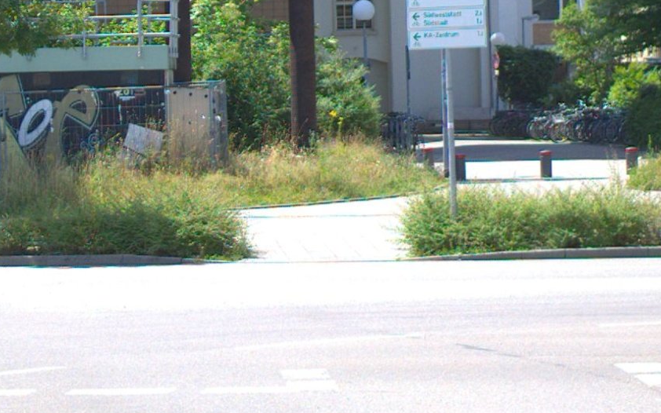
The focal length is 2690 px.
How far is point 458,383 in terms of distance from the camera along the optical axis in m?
14.1

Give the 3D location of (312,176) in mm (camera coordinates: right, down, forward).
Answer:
(-300, -493, 44739)

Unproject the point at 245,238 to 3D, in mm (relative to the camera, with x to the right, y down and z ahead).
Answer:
(-1096, 405, 34767)

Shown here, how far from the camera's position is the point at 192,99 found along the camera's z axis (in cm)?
4608

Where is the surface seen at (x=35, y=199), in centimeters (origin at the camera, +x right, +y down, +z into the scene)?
(-469, -11, 4266)

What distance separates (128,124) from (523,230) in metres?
13.4

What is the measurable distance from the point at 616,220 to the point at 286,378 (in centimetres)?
1922

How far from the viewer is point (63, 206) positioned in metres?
35.5

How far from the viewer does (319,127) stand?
52.0 m

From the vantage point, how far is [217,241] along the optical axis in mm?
34423

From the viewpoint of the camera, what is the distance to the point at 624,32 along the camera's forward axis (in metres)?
73.7

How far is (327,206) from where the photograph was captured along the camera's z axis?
42.4 meters

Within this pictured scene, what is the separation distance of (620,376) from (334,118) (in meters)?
37.7

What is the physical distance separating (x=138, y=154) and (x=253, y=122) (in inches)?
451

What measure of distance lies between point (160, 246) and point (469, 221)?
403 cm

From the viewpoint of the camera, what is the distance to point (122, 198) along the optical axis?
42668 mm

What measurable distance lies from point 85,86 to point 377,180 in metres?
5.22

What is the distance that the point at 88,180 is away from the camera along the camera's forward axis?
43.2 m
